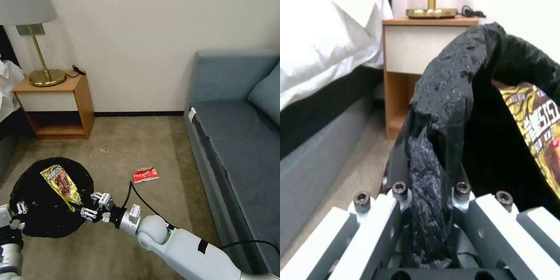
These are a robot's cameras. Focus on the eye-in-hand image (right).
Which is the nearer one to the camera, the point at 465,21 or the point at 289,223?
the point at 289,223

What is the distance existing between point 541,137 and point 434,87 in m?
0.11

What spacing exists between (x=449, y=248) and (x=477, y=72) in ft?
0.28

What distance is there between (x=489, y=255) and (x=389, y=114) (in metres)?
0.92

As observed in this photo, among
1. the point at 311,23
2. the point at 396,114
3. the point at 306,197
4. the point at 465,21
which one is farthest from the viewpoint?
the point at 396,114

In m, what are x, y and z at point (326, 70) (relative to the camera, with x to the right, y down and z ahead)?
(-0.287, -0.160, 0.558)

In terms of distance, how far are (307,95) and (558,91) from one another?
55.1cm

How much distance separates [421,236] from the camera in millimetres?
85

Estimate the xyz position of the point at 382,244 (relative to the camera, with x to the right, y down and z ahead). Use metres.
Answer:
(-0.015, 0.031, 0.074)

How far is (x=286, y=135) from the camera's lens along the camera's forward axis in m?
0.51

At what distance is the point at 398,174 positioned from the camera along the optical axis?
0.11 meters

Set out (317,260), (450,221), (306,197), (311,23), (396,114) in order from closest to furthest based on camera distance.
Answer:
1. (317,260)
2. (450,221)
3. (311,23)
4. (306,197)
5. (396,114)

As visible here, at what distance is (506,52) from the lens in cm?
16.7

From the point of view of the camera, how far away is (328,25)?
21.26 inches

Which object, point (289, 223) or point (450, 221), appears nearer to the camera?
point (450, 221)

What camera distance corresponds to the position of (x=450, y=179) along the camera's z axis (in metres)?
0.10

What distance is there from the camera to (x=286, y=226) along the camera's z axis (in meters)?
0.52

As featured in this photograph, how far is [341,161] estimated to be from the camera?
78.8cm

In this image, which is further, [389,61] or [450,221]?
[389,61]

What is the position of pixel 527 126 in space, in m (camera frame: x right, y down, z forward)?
(0.085, -0.008, 0.160)

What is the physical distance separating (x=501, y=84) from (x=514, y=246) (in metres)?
0.14

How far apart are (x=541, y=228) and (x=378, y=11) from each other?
709mm

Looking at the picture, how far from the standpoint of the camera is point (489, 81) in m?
0.17
